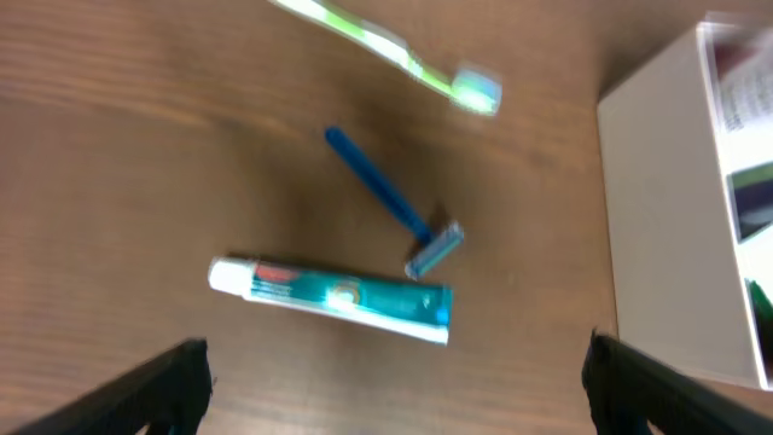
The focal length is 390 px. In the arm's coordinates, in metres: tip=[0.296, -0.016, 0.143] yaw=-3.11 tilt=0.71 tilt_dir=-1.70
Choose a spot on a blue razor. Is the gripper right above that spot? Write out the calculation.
Blue razor: at (439, 245)
Spot straight below the gripper: (352, 331)
Error right in the picture ≈ 0.053 m
Error up in the picture ≈ 0.053 m
Picture right, in the arm's axes = (cos(yaw), sin(yaw)) = (cos(-3.11), sin(-3.11)) = (-1.000, -0.032)
Picture up, in the arm's axes = (-sin(yaw), cos(yaw)) = (0.032, -1.000)
Move = error right × picture right + error up × picture up = 0.053 × (-1.000, -0.032) + 0.053 × (0.032, -1.000) = (-0.051, -0.055) m
Target = tip + move = (0.296, -0.016) + (-0.051, -0.055) = (0.245, -0.071) m
Distance to move = √((-0.051)² + (-0.055)²) = 0.075 m
Lined up (within 0.02 m)? 0.075 ≥ 0.02, so no
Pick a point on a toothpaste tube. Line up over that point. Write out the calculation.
Toothpaste tube: at (393, 306)
Spot straight below the gripper: (352, 331)
Error right in the picture ≈ 0.023 m
Error up in the picture ≈ 0.015 m
Picture right, in the arm's axes = (cos(yaw), sin(yaw)) = (cos(-3.11), sin(-3.11)) = (-1.000, -0.032)
Picture up, in the arm's axes = (-sin(yaw), cos(yaw)) = (0.032, -1.000)
Move = error right × picture right + error up × picture up = 0.023 × (-1.000, -0.032) + 0.015 × (0.032, -1.000) = (-0.023, -0.016) m
Target = tip + move = (0.296, -0.016) + (-0.023, -0.016) = (0.273, -0.032) m
Distance to move = √((-0.023)² + (-0.016)²) = 0.028 m
Lined up before the move (within 0.02 m)? 0.028 ≥ 0.02, so no
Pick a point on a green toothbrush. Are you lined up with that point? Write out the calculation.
Green toothbrush: at (474, 90)
Spot straight below the gripper: (352, 331)
Error right in the picture ≈ 0.082 m
Error up in the picture ≈ 0.172 m
Picture right, in the arm's axes = (cos(yaw), sin(yaw)) = (cos(-3.11), sin(-3.11)) = (-1.000, -0.032)
Picture up, in the arm's axes = (-sin(yaw), cos(yaw)) = (0.032, -1.000)
Move = error right × picture right + error up × picture up = 0.082 × (-1.000, -0.032) + 0.172 × (0.032, -1.000) = (-0.076, -0.175) m
Target = tip + move = (0.296, -0.016) + (-0.076, -0.175) = (0.220, -0.191) m
Distance to move = √((-0.076)² + (-0.175)²) = 0.191 m
Lined up (within 0.02 m)? 0.191 ≥ 0.02, so no
